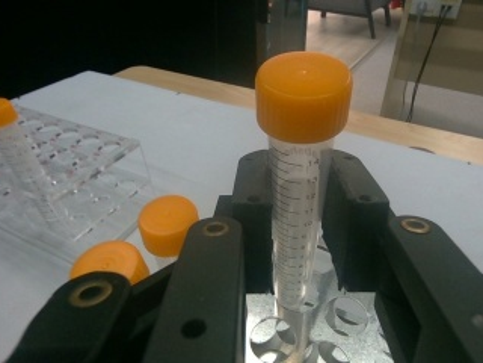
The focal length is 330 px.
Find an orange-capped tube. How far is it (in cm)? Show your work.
Position in the image: (113, 256)
Edges: (79, 257), (145, 264)
Span in pixels = √((145 - 79)² + (264 - 257)²) = 66 px
Physical span ≈ 2.1 cm
Depth = focal length · physical span / span in pixels = 330 · 2.1 / 66 = 10.5 cm
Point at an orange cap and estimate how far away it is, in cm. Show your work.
Position in the image: (302, 79)
Edges: (257, 97), (349, 97)
Span in pixels = 349 - 257 = 92 px
Physical span ≈ 1.8 cm
Depth = focal length · physical span / span in pixels = 330 · 1.8 / 92 = 6.5 cm
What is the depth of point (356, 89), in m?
2.207
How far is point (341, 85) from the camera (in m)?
0.062
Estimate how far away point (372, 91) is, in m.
2.194
